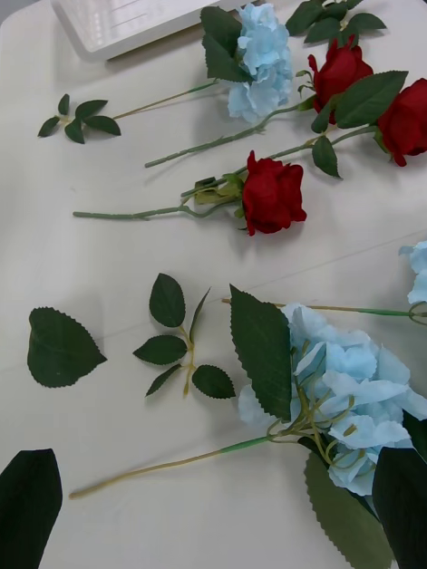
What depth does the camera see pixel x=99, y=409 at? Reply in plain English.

It's about 36.4 cm away.

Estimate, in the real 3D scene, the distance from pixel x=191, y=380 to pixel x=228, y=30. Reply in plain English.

About 42.9 cm apart.

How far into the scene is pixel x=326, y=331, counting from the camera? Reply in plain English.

About 27.3 cm from the camera.

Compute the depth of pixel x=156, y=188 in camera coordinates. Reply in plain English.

Approximately 47.8 cm.

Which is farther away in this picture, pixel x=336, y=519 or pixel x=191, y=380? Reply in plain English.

Pixel x=191, y=380, it's more distant.

